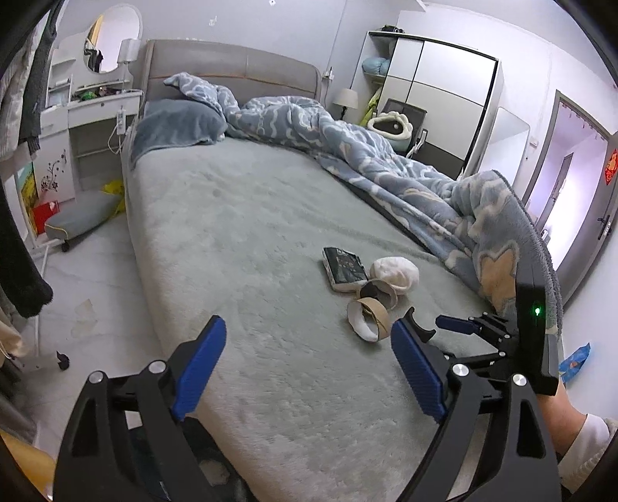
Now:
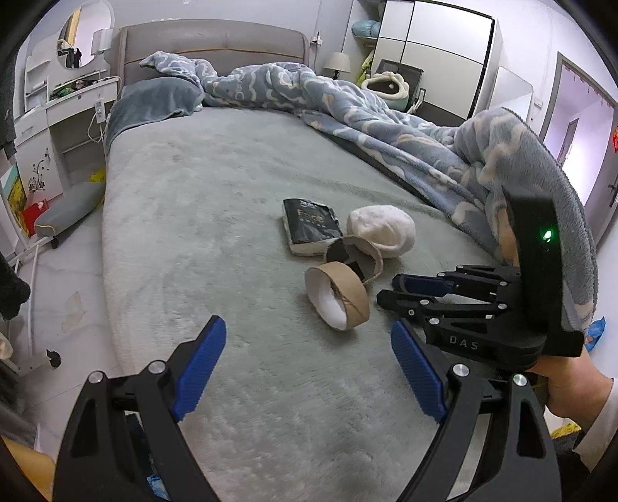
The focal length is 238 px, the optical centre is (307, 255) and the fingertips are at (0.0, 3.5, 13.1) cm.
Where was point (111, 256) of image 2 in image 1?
[173, 278]
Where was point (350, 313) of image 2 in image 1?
[380, 330]
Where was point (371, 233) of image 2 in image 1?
[389, 277]
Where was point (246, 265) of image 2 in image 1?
[302, 296]
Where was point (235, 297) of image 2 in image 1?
[299, 319]
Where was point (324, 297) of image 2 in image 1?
[358, 320]
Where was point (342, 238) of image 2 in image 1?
[371, 281]
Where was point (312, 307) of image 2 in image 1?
[351, 327]
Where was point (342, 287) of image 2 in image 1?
[376, 314]
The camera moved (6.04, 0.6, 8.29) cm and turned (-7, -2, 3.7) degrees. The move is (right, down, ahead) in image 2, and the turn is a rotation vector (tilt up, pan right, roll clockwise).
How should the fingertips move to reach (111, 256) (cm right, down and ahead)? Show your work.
Same point in image 1: (173, 278)
Lens distortion: too large to triangulate
Depth by eye ≈ 20.7 cm
Right of the camera ≈ -22.7 cm
Down from the camera ≈ 0.0 cm
Offset = (right, down, depth) − fingertips = (-22.7, 0.0, 20.7) − (0.0, 3.5, 13.1) = (-22.7, -3.5, 7.6) cm
Between the fingers? no
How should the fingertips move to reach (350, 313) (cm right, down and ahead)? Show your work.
Same point in image 1: (380, 330)
Lens distortion: too large to triangulate
Depth by eye ≈ 15.3 cm
Right of the camera ≈ 2.9 cm
Down from the camera ≈ 3.8 cm
Offset = (right, down, depth) − fingertips = (2.9, 3.8, 15.3) − (0.0, 3.5, 13.1) = (2.9, 0.3, 2.2) cm
Between the fingers? no
